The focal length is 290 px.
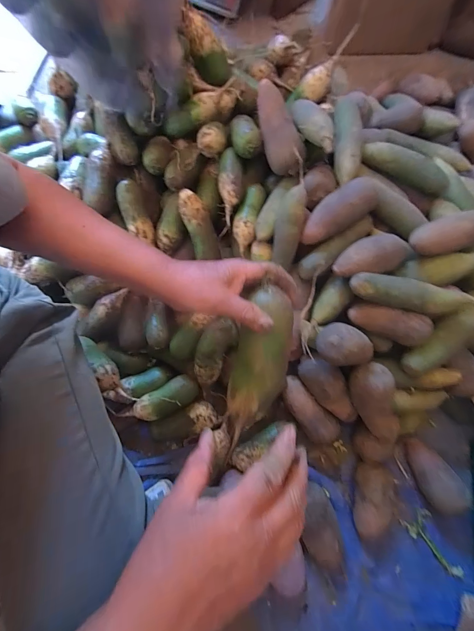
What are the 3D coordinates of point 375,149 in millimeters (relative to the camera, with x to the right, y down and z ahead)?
(278, -336, 573)

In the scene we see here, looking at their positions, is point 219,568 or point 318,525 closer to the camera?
point 219,568

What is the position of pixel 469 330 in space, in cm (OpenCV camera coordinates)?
(41.0, 2.4, 52.0)

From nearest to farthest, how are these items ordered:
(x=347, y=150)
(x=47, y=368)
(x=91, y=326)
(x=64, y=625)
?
1. (x=64, y=625)
2. (x=47, y=368)
3. (x=347, y=150)
4. (x=91, y=326)

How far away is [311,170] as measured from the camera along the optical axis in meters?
0.61

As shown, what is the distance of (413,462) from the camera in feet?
1.99

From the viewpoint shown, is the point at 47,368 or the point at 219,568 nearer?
the point at 219,568

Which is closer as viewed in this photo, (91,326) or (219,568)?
(219,568)

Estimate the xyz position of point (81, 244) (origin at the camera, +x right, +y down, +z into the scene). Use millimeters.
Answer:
(-151, -70, 276)

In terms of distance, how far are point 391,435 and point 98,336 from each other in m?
0.63

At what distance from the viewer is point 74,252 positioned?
11.05 inches

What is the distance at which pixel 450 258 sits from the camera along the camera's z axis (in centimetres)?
51.3

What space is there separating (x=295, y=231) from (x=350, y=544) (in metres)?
0.61

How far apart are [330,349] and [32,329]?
0.42m

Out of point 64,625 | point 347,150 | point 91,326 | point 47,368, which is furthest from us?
point 91,326

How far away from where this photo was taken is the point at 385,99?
831 millimetres

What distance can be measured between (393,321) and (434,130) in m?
0.49

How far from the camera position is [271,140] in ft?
1.88

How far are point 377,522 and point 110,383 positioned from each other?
568 mm

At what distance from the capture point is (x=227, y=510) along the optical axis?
189mm

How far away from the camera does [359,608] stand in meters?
0.56

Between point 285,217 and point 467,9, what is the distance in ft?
3.27

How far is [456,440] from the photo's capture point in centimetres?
62.9
